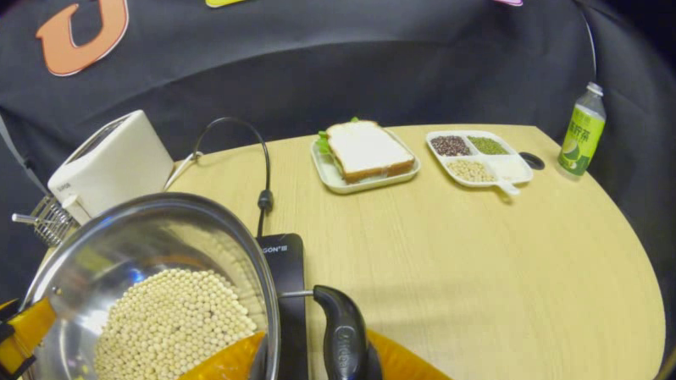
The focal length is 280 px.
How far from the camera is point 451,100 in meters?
0.621

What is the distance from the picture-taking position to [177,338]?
0.510 feet

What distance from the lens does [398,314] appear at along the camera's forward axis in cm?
23.8

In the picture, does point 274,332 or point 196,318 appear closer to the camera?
point 274,332

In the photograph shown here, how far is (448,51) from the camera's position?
20.96 inches

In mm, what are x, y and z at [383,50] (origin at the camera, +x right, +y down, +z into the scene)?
(107, -355, 527)

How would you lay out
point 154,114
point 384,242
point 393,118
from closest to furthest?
point 384,242 < point 154,114 < point 393,118

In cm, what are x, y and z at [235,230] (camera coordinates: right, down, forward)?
(-6.6, 2.9, 16.4)

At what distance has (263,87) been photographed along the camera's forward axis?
21.45 inches

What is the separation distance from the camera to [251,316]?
0.561 ft

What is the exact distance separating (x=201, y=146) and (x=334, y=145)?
0.328 metres

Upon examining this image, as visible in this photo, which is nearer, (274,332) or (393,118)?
(274,332)

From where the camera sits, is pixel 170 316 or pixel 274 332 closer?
pixel 274 332

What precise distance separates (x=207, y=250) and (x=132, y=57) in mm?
520

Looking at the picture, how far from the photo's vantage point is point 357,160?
0.385 m

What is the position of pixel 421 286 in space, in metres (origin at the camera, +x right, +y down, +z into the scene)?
(0.091, 0.112, 0.262)

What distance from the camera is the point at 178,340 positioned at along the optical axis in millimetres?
154

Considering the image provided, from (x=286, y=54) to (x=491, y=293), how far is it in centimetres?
58.8

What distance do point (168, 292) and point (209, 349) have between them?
0.254 feet

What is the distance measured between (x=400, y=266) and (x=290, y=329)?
0.501 ft

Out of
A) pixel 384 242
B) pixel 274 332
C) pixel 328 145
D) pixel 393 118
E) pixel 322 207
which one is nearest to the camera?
pixel 274 332

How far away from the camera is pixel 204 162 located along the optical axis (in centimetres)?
50.5

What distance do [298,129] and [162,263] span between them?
48.6cm
